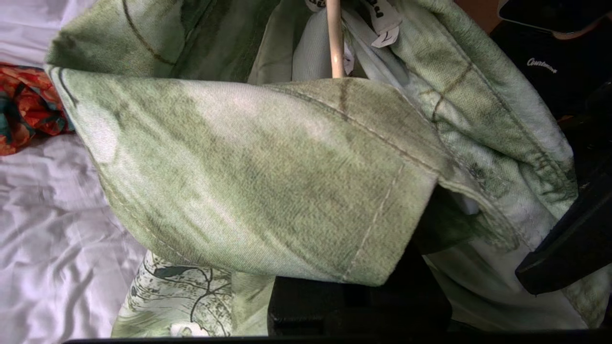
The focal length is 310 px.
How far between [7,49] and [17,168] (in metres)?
0.317

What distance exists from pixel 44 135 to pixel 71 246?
0.341 m

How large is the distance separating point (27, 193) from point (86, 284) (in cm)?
24.5

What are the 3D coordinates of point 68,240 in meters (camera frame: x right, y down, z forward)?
(-0.381, 0.102, 0.488)

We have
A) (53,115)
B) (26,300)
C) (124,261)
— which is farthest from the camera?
(53,115)

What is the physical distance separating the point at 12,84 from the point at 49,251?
398 millimetres

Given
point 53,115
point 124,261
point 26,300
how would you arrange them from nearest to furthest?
point 26,300 → point 124,261 → point 53,115

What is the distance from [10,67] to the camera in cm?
66.8

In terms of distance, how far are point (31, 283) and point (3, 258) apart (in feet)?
0.216

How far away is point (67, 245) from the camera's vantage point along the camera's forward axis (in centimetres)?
47.8

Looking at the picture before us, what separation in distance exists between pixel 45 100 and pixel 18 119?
64 millimetres

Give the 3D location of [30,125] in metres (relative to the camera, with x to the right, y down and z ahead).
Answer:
(-0.566, -0.104, 0.626)

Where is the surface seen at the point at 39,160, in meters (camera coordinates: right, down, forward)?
(-0.537, -0.032, 0.613)

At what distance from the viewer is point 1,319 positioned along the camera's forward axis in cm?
38.1

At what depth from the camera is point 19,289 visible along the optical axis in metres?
0.412

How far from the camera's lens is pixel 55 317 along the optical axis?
0.395 meters

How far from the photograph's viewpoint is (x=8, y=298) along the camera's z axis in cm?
40.1

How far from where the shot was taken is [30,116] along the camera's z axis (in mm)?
622

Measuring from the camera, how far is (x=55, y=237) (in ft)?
1.592

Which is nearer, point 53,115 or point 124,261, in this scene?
point 124,261

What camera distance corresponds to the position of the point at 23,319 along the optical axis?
386mm
